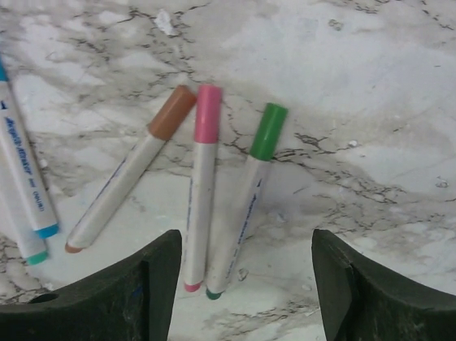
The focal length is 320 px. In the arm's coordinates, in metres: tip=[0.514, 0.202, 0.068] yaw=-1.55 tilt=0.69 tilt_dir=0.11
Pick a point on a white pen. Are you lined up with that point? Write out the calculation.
White pen: pixel (20, 158)
Spot straight below the gripper: (253, 213)
Gap right in the picture ~ -0.133 m
Gap up in the picture ~ 0.033 m
Picture right, in the arm's axes = (cos(yaw), sin(yaw)) = (cos(-1.55), sin(-1.55)) = (0.021, -1.000)
Picture up, in the arm's axes = (-sin(yaw), cos(yaw)) = (1.000, 0.021)
Move = gap right * picture right + gap up * picture up = -0.133 * (0.021, -1.000) + 0.033 * (1.000, 0.021) = (0.030, 0.134) m
New position = tip + move = (0.514, 0.202) + (0.030, 0.134) = (0.544, 0.336) m
Length of the move = sqrt(0.030**2 + 0.134**2) = 0.137 m
Lined up (within 0.02 m)? 0.137 >= 0.02, so no
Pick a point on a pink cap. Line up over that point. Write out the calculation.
Pink cap: pixel (210, 93)
Spot straight below the gripper: (253, 213)
Gap right in the picture ~ -0.022 m
Gap up in the picture ~ 0.066 m
Picture right, in the arm's axes = (cos(yaw), sin(yaw)) = (cos(-1.55), sin(-1.55)) = (0.021, -1.000)
Picture up, in the arm's axes = (-sin(yaw), cos(yaw)) = (1.000, 0.021)
Move = gap right * picture right + gap up * picture up = -0.022 * (0.021, -1.000) + 0.066 * (1.000, 0.021) = (0.066, 0.023) m
New position = tip + move = (0.514, 0.202) + (0.066, 0.023) = (0.580, 0.225) m
Length of the move = sqrt(0.066**2 + 0.023**2) = 0.070 m
Lined up before the move (within 0.02 m)? 0.070 >= 0.02, so no
